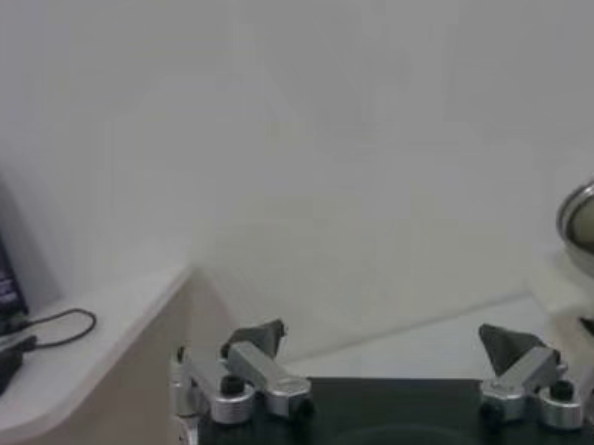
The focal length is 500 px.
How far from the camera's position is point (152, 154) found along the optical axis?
29.71 inches

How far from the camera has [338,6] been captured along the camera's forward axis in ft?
2.153

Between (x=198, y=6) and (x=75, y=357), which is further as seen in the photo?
(x=198, y=6)

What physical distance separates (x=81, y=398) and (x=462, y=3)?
62.8 centimetres

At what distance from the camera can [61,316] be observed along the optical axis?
0.738 meters

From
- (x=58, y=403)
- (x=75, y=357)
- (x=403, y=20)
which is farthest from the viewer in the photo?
(x=403, y=20)

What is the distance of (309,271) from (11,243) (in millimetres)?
460

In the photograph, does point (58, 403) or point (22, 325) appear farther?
point (22, 325)

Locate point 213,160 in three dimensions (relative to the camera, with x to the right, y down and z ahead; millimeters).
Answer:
(-118, -90, 743)

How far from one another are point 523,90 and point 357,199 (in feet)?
0.906

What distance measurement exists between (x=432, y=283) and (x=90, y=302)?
1.629 feet

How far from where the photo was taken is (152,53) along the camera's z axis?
714mm

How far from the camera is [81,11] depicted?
28.07 inches

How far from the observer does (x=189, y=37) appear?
2.297 feet

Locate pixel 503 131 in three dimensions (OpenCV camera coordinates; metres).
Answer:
(0.289, -0.127, 0.664)

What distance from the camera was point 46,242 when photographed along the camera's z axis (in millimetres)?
819

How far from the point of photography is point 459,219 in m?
0.710

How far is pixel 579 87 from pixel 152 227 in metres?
0.645

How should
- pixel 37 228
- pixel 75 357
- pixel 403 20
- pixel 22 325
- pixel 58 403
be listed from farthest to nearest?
pixel 37 228, pixel 22 325, pixel 403 20, pixel 75 357, pixel 58 403

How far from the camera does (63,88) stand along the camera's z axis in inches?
29.44

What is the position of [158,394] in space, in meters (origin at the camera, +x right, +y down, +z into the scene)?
(-0.224, 0.283, 0.869)

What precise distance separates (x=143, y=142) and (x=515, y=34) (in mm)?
541

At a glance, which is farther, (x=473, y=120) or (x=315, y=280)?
(x=315, y=280)
